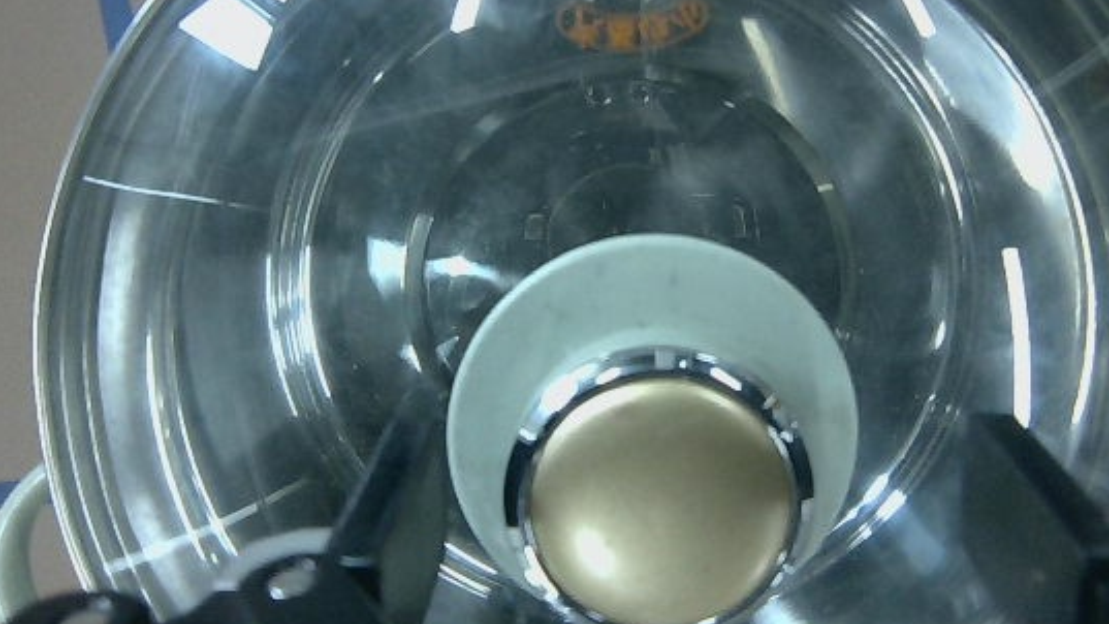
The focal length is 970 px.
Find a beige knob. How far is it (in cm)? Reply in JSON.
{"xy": [659, 509], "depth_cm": 13.5}
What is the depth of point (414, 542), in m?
0.128
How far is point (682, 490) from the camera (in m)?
0.135
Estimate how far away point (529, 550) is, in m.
0.137
